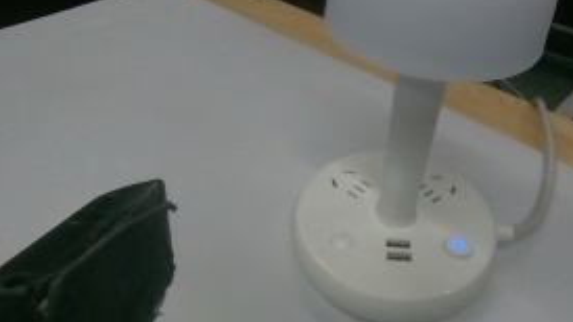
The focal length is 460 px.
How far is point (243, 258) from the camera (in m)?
0.27
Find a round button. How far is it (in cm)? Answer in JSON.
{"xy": [459, 247], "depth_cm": 24.6}
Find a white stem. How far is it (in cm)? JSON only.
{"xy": [419, 95], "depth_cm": 20.2}
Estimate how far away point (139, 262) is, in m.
0.08
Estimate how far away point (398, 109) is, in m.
0.21
